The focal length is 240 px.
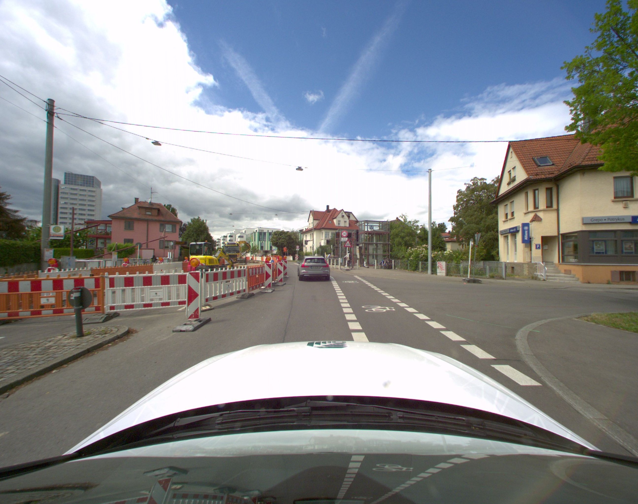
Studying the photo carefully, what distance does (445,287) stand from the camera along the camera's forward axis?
11733mm

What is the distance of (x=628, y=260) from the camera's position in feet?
49.0

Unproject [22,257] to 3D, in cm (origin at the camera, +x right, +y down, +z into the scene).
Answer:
(-1828, 42, 1449)

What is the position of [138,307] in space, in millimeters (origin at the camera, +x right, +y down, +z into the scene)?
(-4803, 1450, 6196)

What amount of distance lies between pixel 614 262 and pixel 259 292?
21676mm

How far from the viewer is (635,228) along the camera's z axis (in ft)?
48.7

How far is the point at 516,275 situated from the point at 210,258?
24.7 meters

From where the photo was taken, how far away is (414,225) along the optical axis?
39.6 m

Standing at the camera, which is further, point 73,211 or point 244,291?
point 73,211

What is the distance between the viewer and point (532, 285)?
43.7ft

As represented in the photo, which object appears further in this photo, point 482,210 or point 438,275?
point 482,210

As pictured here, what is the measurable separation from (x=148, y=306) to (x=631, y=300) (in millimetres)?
16065

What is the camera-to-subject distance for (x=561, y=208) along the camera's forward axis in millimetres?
17559

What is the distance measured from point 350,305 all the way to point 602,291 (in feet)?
44.9

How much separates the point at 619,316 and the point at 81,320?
11750 millimetres

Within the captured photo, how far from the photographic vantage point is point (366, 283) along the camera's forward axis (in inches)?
502

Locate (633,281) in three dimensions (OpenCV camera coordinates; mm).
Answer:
(19173, 1896, 14761)

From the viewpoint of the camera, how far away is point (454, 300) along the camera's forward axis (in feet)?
26.2

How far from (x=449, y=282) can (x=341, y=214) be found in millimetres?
44122

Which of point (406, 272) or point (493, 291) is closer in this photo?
point (493, 291)

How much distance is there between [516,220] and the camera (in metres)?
21.2

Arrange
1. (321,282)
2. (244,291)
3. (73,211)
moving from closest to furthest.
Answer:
(244,291)
(321,282)
(73,211)

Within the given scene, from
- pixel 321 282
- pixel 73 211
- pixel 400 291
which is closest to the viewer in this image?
pixel 400 291
